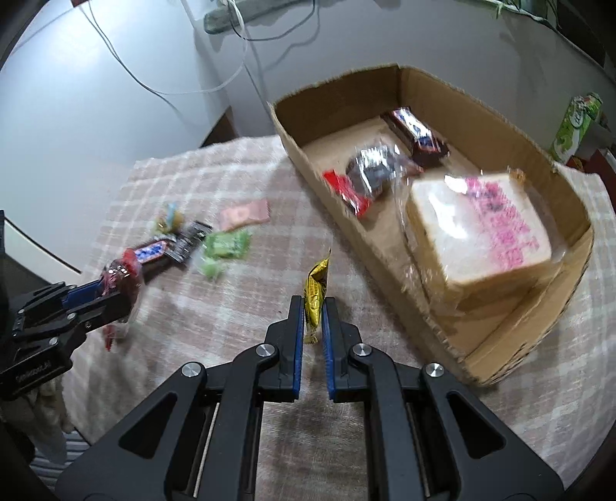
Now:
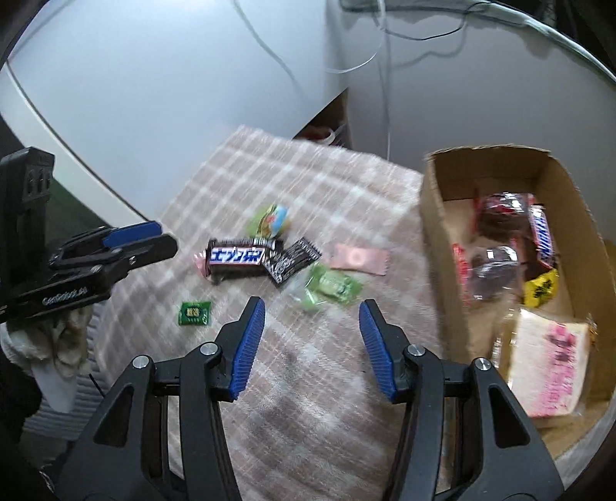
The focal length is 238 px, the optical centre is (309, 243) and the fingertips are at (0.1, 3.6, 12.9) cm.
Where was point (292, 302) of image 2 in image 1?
[197, 277]
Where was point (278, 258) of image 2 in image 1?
[176, 243]
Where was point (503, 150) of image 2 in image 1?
[346, 79]
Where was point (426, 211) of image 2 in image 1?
[291, 155]
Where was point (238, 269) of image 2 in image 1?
[149, 268]
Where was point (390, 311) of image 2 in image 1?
[283, 245]
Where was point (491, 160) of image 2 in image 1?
[339, 91]
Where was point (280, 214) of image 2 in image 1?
[171, 207]
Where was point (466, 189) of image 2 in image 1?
[327, 125]
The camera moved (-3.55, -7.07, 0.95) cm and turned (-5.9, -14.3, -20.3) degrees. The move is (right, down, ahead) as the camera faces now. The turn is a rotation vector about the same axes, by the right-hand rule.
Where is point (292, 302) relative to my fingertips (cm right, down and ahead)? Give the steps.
In image 1: (197, 277)
Lens distortion: small
With the camera's turn undone = (197, 277) rotated by (5.9, 14.3, 20.3) degrees = (262, 223)
Disparity in y = 223 − 302 = -79 px
Pixels from centre = 223 − 243 = -20 px
Depth = (focal length × move down − pixels from centre × move ahead) ÷ disparity = (238 × (-7.07) − (-20) × 0.95) ÷ (-79) = (-1682.66 − (-19)) ÷ (-79) = -1663.66 ÷ (-79) = 21.1 cm
Right of the camera ≈ -1.6 cm
Down from the camera ≈ 5.4 cm
Offset = (right, down, depth) − fingertips = (-1.6, 5.4, 21.1) − (0.1, 3.6, 12.9) = (-1.7, 1.8, 8.2) cm
Between the fingers? no
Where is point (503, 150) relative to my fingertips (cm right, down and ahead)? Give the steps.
In image 1: (346, 79)
Lens distortion: too large to triangulate
Estimated depth ≈ 14.9 cm
Right of the camera ≈ 17.6 cm
Down from the camera ≈ -8.4 cm
Offset = (right, down, depth) − fingertips = (17.6, -8.4, 14.9) − (0.1, 3.6, 12.9) = (17.5, -12.0, 2.0) cm
Between the fingers? no
